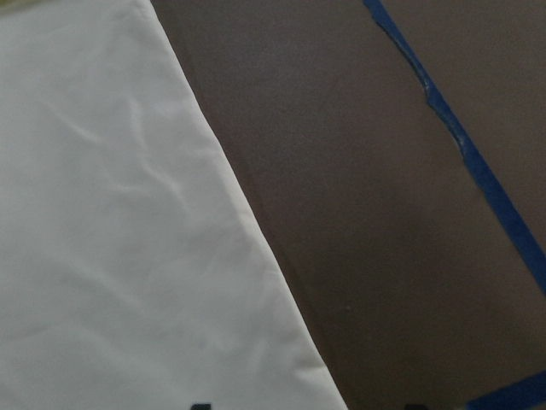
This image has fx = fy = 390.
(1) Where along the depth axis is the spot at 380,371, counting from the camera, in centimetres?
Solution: roughly 16.4 cm
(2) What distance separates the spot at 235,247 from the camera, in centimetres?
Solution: roughly 18.6 cm
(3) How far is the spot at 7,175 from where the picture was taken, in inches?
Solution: roughly 8.6 in
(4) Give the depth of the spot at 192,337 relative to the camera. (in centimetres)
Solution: roughly 17.4 cm
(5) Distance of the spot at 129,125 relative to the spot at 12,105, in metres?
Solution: roughly 0.080 m
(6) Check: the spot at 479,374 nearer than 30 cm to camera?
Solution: yes
